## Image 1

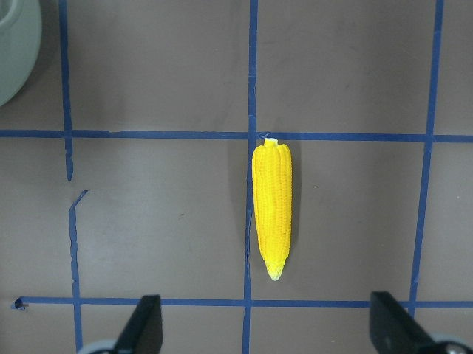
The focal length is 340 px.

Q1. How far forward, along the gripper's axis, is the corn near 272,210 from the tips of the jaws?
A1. About 26.5 cm

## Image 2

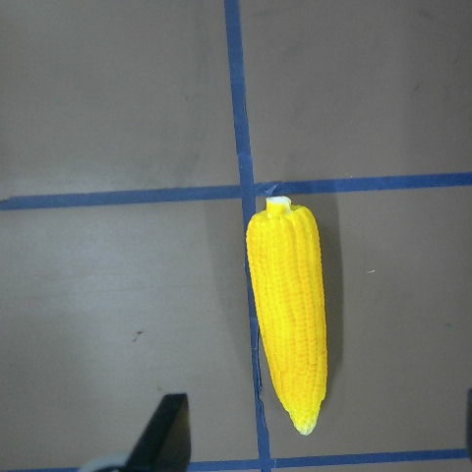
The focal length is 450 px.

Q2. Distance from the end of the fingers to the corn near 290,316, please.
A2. About 15.0 cm

